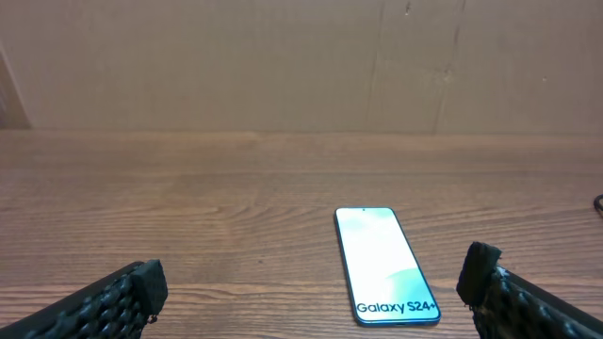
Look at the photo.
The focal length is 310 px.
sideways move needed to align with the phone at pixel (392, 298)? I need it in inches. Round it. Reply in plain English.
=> Approximately 3 inches to the right.
